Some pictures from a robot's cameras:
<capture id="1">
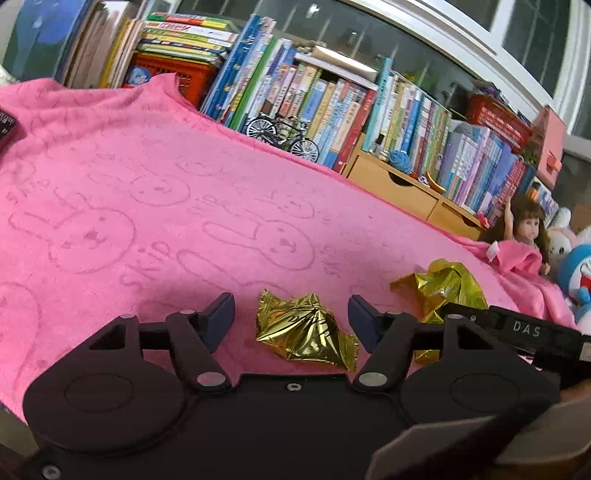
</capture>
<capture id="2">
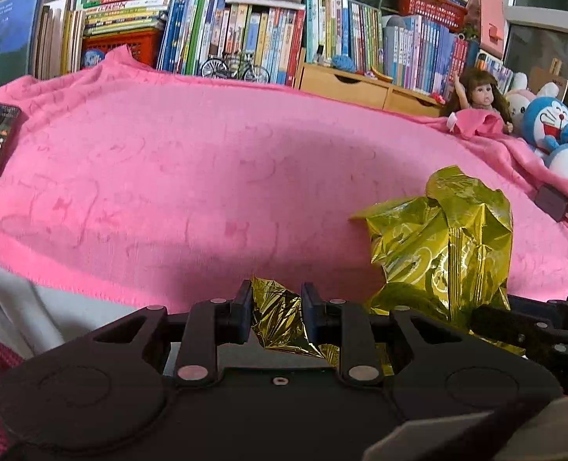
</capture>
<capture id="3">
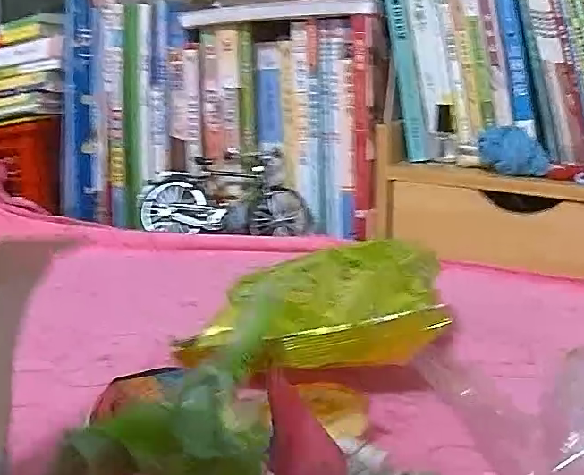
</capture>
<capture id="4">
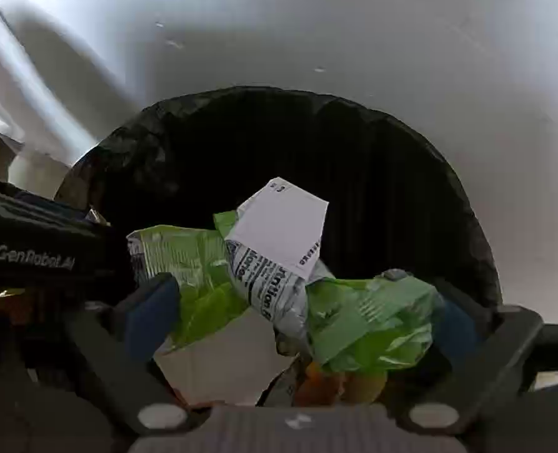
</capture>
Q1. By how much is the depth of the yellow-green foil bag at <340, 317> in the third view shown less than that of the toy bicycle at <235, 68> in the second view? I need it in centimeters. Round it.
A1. 34

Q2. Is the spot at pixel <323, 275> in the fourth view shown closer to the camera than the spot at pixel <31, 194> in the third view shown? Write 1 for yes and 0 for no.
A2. 1

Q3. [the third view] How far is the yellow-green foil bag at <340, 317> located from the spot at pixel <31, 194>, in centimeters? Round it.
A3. 53

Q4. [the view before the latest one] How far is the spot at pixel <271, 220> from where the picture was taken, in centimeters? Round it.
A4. 69

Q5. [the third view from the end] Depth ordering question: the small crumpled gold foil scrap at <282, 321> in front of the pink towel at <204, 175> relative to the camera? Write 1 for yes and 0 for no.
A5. 1

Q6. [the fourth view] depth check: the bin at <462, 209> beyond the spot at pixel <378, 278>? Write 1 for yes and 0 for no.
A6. 1

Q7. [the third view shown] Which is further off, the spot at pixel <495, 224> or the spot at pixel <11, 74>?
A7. spot at pixel <11, 74>

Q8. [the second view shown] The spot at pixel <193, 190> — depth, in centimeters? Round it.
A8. 22

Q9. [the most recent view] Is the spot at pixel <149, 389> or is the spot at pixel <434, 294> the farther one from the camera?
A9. spot at pixel <434, 294>

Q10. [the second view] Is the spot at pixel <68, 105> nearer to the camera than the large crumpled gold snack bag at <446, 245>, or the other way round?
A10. large crumpled gold snack bag at <446, 245>

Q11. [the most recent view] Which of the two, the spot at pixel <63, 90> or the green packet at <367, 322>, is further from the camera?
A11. spot at pixel <63, 90>

